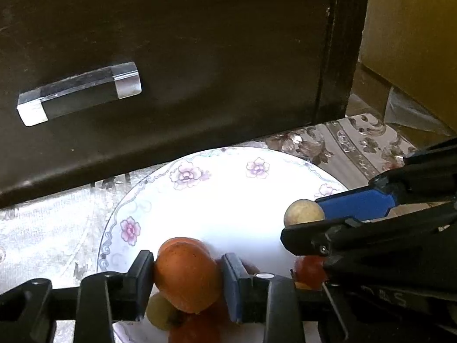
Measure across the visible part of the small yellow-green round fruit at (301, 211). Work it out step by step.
Actual span ≈ 2.2 cm
Edge pixels: (284, 215), (321, 207)
Apparent span = sqrt((321 - 284)^2 + (215 - 207)^2) = 38 px
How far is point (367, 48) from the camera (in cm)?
72.8
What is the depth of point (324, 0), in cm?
22.9
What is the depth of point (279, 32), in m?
0.241
